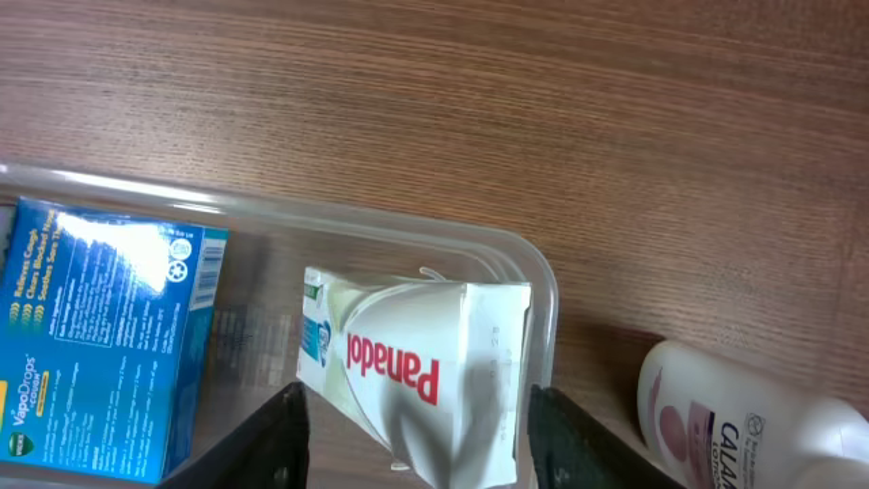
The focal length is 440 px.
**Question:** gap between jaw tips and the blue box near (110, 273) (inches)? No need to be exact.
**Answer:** 6

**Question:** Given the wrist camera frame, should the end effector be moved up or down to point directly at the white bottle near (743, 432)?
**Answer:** down

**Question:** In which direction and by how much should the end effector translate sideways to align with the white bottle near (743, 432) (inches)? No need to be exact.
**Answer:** right 4

